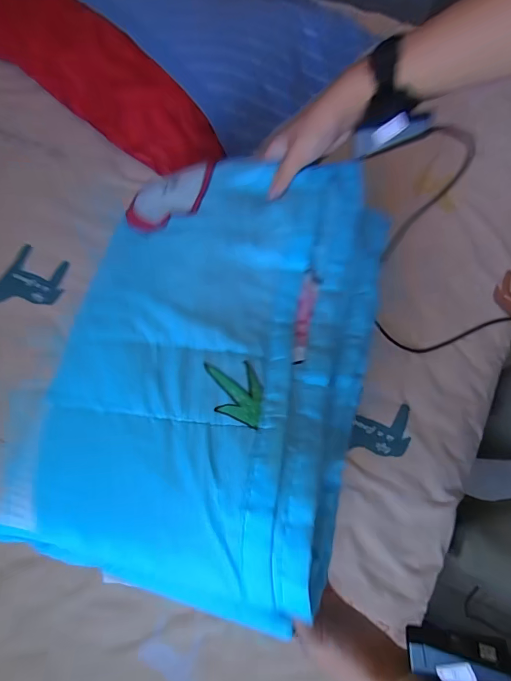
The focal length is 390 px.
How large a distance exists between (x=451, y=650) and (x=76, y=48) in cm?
101.0

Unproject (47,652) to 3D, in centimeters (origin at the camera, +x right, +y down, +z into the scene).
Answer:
(-28.9, 43.3, 46.5)

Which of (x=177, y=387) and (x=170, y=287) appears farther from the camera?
(x=170, y=287)

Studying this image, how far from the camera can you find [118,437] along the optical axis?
0.339 m

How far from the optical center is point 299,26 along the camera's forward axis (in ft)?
2.678

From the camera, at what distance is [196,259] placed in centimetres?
43.6

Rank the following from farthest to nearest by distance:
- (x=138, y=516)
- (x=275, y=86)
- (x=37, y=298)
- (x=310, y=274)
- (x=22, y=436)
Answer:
(x=275, y=86) → (x=37, y=298) → (x=310, y=274) → (x=22, y=436) → (x=138, y=516)

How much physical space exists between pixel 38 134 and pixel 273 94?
0.457m

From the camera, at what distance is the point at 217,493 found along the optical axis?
0.979 feet

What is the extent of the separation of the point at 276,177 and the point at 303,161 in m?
0.034

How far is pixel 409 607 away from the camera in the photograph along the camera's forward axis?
534mm

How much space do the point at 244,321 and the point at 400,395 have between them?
0.370 metres

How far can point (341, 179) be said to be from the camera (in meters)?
0.502

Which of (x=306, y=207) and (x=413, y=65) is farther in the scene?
(x=306, y=207)

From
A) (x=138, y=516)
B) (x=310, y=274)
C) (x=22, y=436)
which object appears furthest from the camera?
(x=310, y=274)

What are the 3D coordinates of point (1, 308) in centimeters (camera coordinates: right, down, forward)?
(-43.7, -5.1, 65.0)

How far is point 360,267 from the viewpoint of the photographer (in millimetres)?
465

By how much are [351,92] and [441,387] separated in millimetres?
459

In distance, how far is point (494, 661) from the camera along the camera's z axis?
0.267 m

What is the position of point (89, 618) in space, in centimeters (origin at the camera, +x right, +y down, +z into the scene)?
(-23.5, 39.4, 48.7)

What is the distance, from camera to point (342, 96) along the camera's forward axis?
0.441m

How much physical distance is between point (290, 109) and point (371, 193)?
0.233 m

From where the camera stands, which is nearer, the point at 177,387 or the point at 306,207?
the point at 177,387
